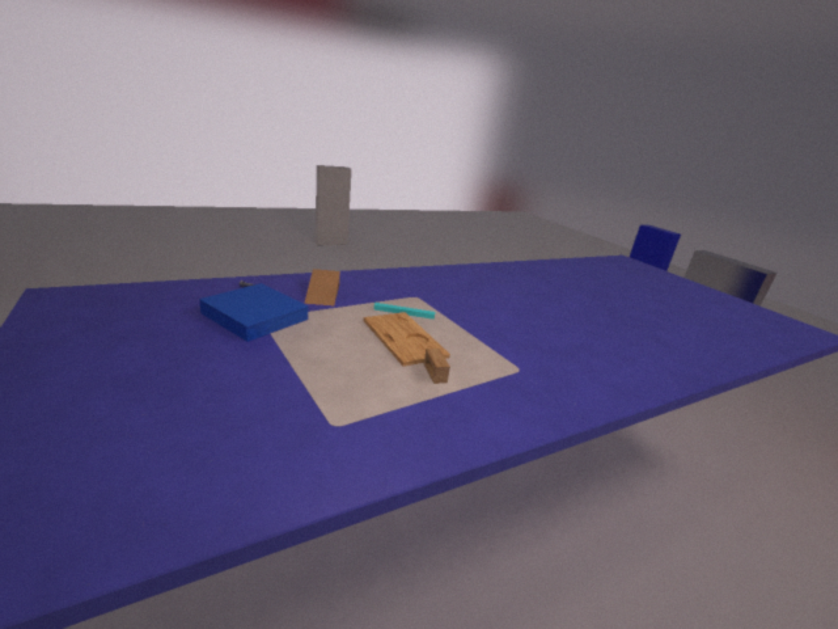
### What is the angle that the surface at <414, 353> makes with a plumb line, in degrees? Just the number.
89

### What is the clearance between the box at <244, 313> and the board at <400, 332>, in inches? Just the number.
5

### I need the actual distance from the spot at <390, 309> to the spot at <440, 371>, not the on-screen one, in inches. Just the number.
11

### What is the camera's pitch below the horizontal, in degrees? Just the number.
25

